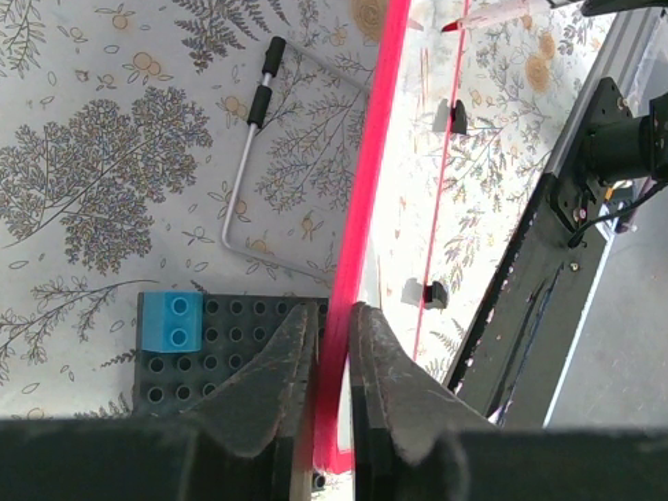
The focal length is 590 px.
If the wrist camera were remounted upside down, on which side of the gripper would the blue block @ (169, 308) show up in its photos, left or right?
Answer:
Right
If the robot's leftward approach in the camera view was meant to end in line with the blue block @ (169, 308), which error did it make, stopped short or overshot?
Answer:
Stopped short
